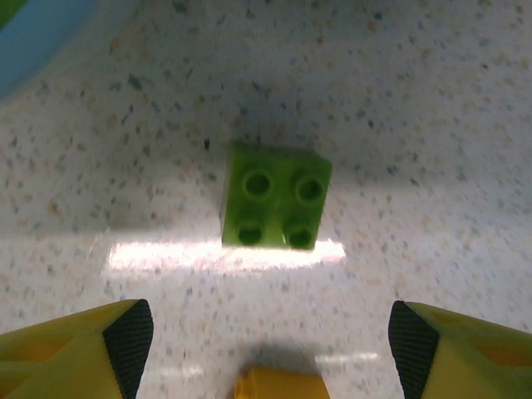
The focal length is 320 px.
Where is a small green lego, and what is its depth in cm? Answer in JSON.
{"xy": [276, 186], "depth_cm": 10.0}
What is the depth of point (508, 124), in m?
0.13
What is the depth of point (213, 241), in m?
0.12
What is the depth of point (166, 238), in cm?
12.1
